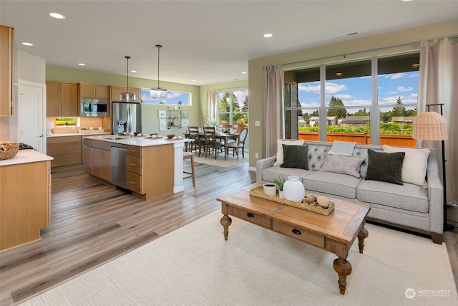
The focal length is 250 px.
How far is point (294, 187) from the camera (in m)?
2.38
